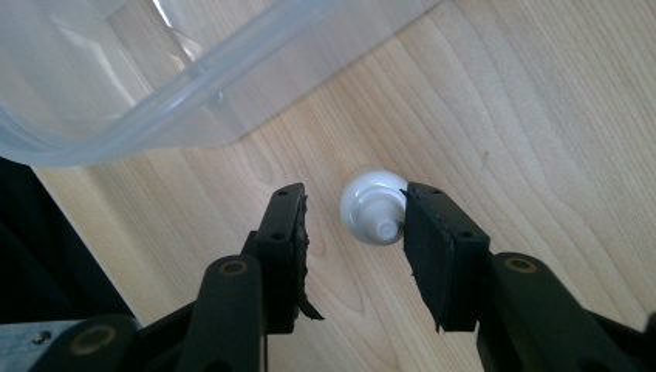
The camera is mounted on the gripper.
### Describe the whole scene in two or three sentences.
A black two-fingered gripper reaches over a pale wooden surface, with a small, shiny white rounded object between its open fingers. A clear plastic container is partly visible at the upper left. A dark area shows past the edge of the surface on the left.

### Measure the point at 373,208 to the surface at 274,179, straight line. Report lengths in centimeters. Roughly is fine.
10 centimetres

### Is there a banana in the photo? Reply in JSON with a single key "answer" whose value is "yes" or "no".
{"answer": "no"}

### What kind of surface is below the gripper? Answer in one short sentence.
It is a light-coloured surface with a wood grain.

